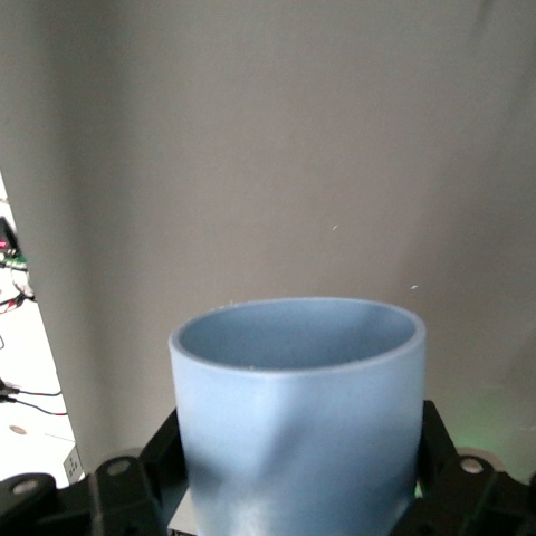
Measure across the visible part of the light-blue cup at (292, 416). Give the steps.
Physical size ≈ 6.5 cm
Opposite edges: (179, 416), (421, 416)
Size in pixels = 421 − 179 = 242 px
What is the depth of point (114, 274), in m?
0.72
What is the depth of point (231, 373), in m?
0.10
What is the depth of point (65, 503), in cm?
10.4
